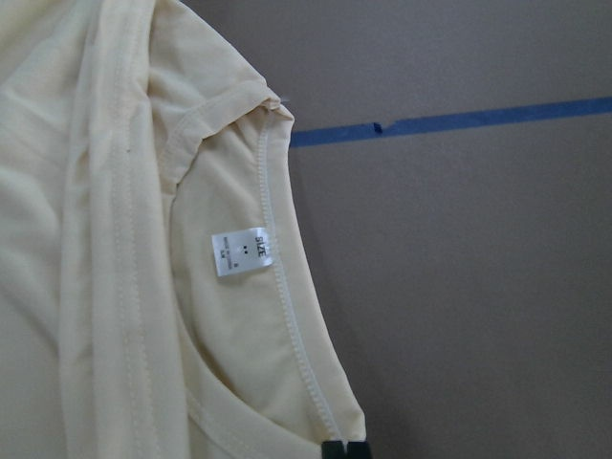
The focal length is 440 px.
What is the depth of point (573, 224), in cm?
21.4
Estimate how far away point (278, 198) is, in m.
0.211
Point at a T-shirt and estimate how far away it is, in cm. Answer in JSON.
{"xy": [164, 334], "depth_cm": 18.0}
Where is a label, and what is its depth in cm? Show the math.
Pixel: (241, 251)
Edge pixels: (214, 256), (269, 246)
Size in pixels = √((269 - 214)² + (256 - 246)²) = 56 px
Actual size ≈ 2.6 cm
Depth = focal length · actual size / size in pixels = 440 · 2.6 / 56 = 20.4 cm
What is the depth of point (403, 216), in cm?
22.1
